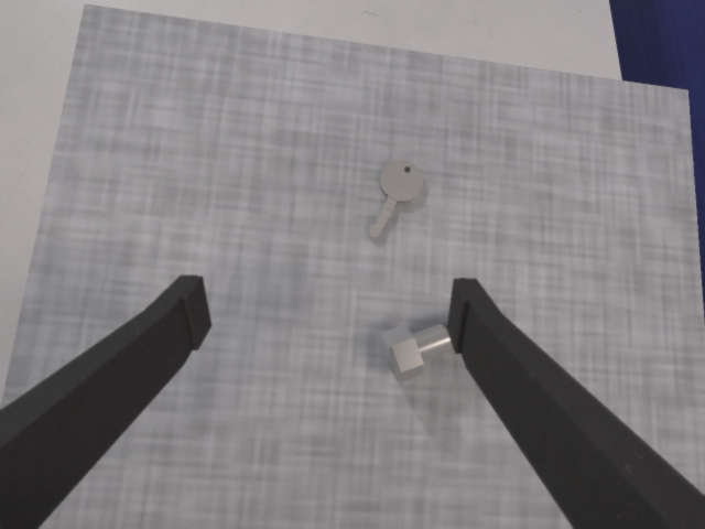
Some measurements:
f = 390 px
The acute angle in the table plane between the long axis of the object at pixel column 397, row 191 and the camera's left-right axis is 53°.
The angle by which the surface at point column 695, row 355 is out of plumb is 90°.
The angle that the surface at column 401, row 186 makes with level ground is 0°.
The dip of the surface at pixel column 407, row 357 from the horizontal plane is 0°.
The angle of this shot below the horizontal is 79°.
